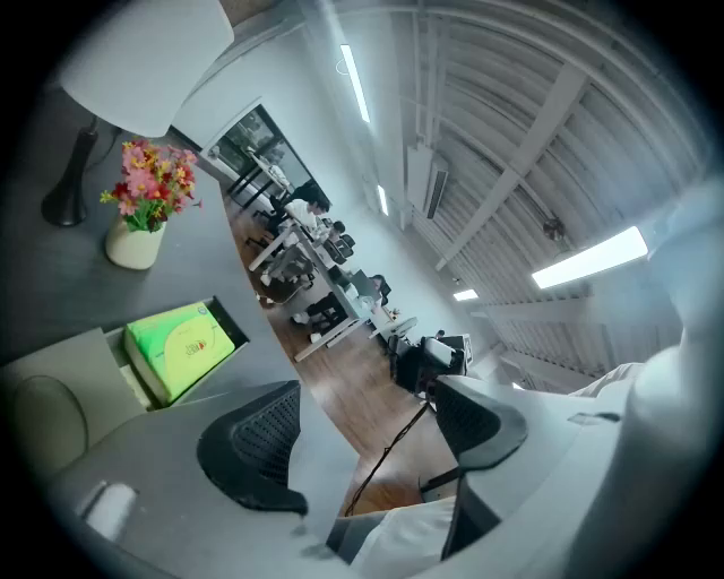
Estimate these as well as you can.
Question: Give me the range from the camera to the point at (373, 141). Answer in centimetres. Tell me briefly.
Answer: Along the camera's viewing axis, the point at (373, 141) is 281.6 cm out.

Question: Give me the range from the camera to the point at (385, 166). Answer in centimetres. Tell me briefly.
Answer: Along the camera's viewing axis, the point at (385, 166) is 320.9 cm out.

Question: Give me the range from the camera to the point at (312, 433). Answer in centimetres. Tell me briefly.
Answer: Along the camera's viewing axis, the point at (312, 433) is 31.5 cm out.

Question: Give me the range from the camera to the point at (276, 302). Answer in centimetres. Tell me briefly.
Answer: Along the camera's viewing axis, the point at (276, 302) is 176.6 cm out.

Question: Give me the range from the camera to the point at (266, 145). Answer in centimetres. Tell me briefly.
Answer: Along the camera's viewing axis, the point at (266, 145) is 240.0 cm out.

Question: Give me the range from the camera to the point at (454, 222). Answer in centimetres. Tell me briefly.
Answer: Along the camera's viewing axis, the point at (454, 222) is 285.8 cm out.

